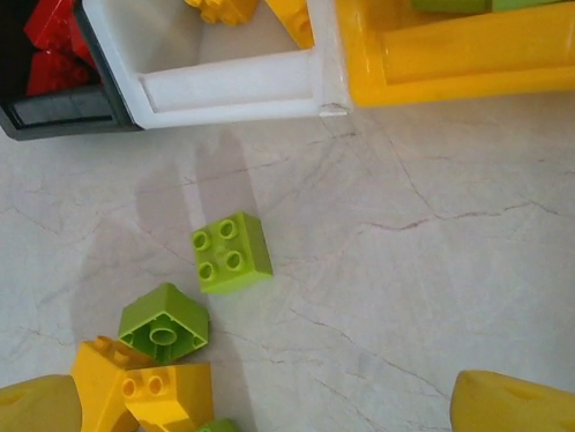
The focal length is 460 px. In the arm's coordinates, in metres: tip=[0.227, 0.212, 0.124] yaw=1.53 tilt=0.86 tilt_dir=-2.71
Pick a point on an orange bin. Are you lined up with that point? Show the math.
Orange bin: pixel (409, 56)
Where the gripper would land if it went straight down: (389, 376)
Error right in the picture ≈ 0.028 m
Error up in the picture ≈ 0.115 m
Picture right, in the arm's axes = (cos(yaw), sin(yaw)) = (cos(1.53), sin(1.53)) = (0.041, 0.999)
Picture up, in the arm's axes = (-sin(yaw), cos(yaw)) = (-0.999, 0.041)
Move = error right × picture right + error up × picture up = 0.028 × (0.041, 0.999) + 0.115 × (-0.999, 0.041) = (-0.114, 0.033) m
Goal = tip + move = (0.227, 0.212) + (-0.114, 0.033) = (0.113, 0.245) m
Length of the move = √((-0.114)² + 0.033²) = 0.119 m
Lined up (within 0.02 m)? 0.119 ≥ 0.02, so no
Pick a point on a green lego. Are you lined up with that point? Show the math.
Green lego: pixel (232, 258)
Where the gripper would land if it went straight down: (389, 376)
Error right in the picture ≈ -0.063 m
Error up in the picture ≈ 0.053 m
Picture right, in the arm's axes = (cos(yaw), sin(yaw)) = (cos(1.53), sin(1.53)) = (0.041, 0.999)
Picture up, in the arm's axes = (-sin(yaw), cos(yaw)) = (-0.999, 0.041)
Move = error right × picture right + error up × picture up = -0.063 × (0.041, 0.999) + 0.053 × (-0.999, 0.041) = (-0.056, -0.061) m
Goal = tip + move = (0.227, 0.212) + (-0.056, -0.061) = (0.171, 0.151) m
Length of the move = √((-0.056)² + (-0.061)²) = 0.083 m
Lined up (within 0.02 m)? 0.083 ≥ 0.02, so no
